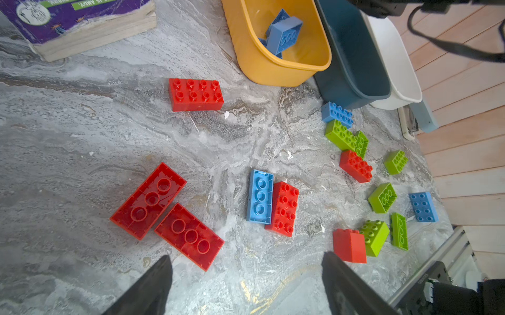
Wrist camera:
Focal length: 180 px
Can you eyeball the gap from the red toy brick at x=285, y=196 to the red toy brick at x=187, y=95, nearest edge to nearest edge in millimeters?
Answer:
124
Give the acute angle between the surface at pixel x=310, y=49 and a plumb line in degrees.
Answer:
5
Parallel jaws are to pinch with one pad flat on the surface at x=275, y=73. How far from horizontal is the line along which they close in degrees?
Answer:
11
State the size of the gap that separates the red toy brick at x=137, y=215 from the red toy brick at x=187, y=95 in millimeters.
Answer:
68
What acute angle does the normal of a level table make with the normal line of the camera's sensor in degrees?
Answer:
33
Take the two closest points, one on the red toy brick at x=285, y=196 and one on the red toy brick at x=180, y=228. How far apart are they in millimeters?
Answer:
62
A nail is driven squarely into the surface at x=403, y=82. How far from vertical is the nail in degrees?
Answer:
85
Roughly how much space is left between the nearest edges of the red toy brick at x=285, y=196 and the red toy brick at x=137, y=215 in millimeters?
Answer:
112
